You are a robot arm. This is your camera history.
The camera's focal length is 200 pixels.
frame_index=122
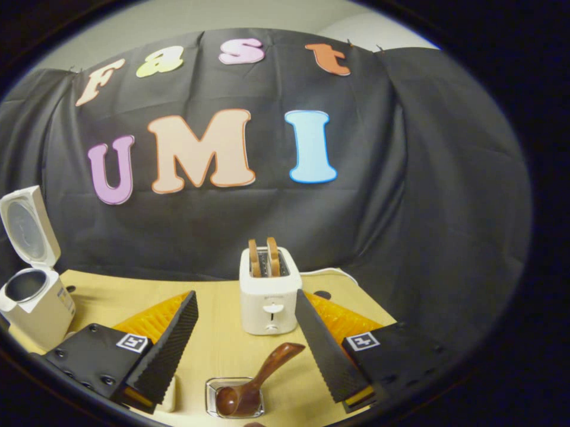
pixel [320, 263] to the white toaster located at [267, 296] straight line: 16.5 inches
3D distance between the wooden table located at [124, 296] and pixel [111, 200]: 16.2 inches
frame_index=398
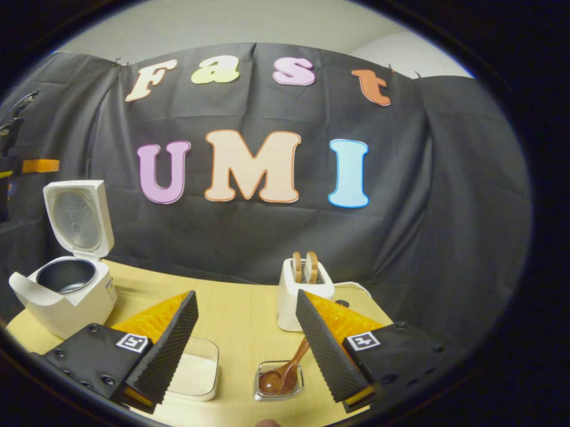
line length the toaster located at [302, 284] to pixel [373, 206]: 19.5 inches
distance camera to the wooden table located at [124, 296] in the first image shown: 14.6 inches
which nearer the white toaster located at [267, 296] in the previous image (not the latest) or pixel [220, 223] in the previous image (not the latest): the white toaster located at [267, 296] in the previous image (not the latest)
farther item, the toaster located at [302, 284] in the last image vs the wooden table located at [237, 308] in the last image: the wooden table
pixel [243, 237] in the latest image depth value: 28.7 inches
